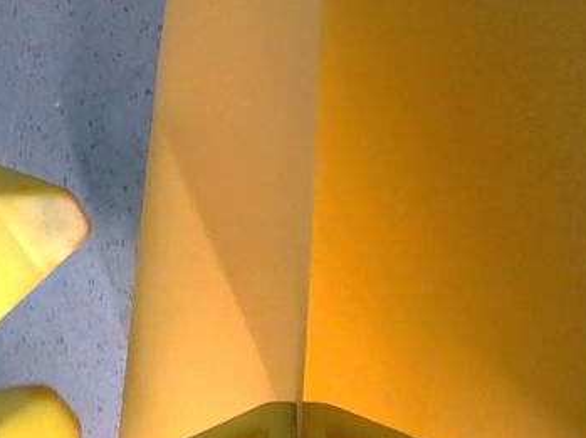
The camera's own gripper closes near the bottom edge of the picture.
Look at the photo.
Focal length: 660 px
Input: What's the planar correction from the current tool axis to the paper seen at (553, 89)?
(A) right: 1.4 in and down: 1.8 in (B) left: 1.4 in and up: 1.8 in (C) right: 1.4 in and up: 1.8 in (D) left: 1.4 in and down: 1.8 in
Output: (C)
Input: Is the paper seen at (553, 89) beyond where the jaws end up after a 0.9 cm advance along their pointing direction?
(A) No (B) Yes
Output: (B)
